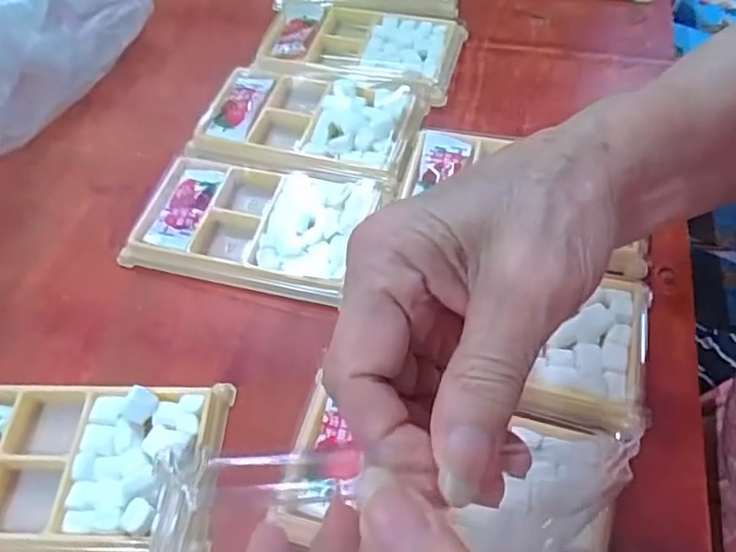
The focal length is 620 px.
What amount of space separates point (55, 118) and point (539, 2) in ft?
1.154

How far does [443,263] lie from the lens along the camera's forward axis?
170 millimetres

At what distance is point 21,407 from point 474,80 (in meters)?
0.329

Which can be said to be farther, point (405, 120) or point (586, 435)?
point (405, 120)

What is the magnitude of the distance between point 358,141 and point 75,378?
0.203m

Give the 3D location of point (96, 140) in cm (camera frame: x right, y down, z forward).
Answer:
(-17.5, -8.7, 40.3)

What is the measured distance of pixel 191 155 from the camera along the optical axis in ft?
1.272

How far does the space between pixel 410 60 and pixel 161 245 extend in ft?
0.661

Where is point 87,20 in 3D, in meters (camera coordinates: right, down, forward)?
(-0.190, -0.173, 0.423)

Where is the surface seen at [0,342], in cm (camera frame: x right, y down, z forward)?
(-19.1, 3.4, 32.4)

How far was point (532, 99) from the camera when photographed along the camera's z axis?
16.06 inches

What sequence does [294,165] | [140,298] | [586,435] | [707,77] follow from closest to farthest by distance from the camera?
[707,77], [586,435], [140,298], [294,165]

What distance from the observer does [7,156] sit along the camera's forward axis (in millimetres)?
399

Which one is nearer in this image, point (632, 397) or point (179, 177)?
point (632, 397)

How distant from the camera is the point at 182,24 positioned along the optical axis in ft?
1.530

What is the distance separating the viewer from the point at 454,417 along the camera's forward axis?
0.534ft

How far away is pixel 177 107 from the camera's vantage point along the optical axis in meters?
0.410

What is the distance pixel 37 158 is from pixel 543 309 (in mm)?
358

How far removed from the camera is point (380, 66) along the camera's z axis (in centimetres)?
41.1

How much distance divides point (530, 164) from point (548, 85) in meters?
0.266

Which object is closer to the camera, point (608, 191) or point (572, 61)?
point (608, 191)

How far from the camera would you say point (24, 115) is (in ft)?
1.326

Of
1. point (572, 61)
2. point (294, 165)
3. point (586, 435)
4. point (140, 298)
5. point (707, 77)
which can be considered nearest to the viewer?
point (707, 77)
